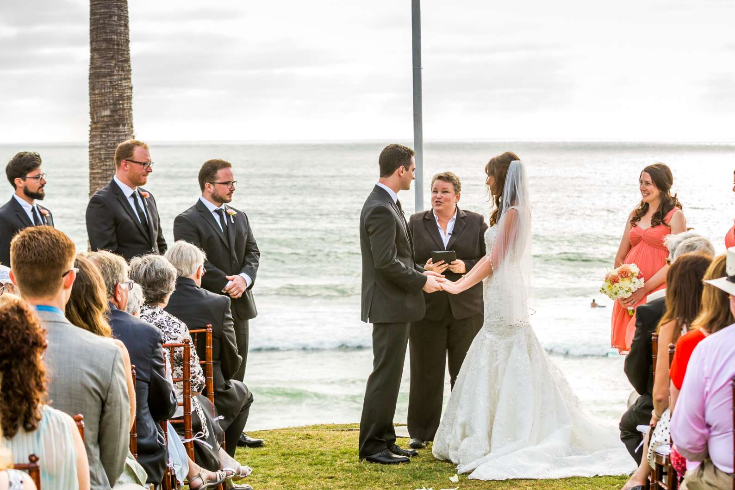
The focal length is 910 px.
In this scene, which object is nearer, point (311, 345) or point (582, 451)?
point (582, 451)

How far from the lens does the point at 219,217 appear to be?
747 centimetres

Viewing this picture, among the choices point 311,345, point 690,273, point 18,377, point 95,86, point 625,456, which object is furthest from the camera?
point 311,345

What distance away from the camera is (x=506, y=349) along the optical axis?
22.6ft

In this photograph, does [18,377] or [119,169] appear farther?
[119,169]

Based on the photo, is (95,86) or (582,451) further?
(95,86)

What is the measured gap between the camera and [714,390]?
12.7 feet

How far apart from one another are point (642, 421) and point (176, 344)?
2767mm

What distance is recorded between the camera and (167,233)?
4982 cm

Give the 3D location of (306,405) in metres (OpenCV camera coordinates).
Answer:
(-0.80, 2.11, 12.20)

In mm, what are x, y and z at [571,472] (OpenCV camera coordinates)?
(1434, 1597, 6347)

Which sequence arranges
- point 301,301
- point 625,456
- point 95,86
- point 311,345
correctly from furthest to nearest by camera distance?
point 301,301
point 311,345
point 95,86
point 625,456

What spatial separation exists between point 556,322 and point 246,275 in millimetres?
14327

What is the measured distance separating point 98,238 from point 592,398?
711 cm

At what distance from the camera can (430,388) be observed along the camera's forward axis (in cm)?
750

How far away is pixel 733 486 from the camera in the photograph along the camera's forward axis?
3.69 meters

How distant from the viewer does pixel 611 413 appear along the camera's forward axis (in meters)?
10.6

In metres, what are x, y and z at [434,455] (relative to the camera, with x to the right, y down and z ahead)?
(0.52, 1.60, 6.97)

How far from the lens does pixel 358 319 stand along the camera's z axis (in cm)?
2267

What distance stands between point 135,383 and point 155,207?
3.29 meters

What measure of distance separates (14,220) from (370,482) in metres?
3.51

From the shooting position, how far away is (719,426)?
12.8ft

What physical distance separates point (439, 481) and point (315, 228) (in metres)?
39.5
